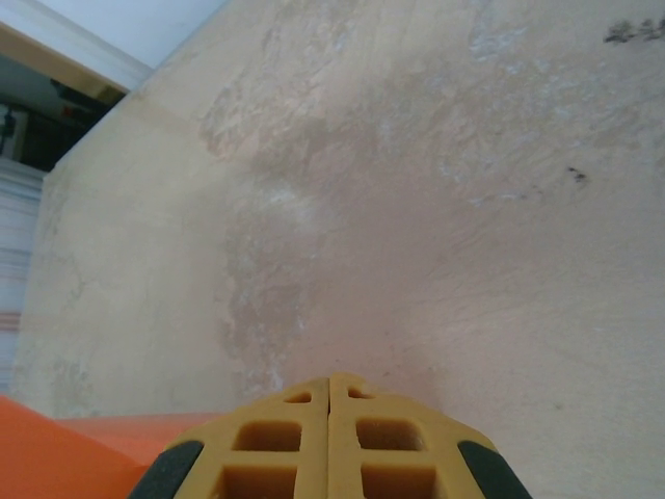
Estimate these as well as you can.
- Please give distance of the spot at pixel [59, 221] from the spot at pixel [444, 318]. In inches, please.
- Approximately 24.5 inches
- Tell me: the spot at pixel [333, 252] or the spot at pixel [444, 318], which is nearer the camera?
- The spot at pixel [444, 318]
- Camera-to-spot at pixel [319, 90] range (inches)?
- Approximately 12.6 inches
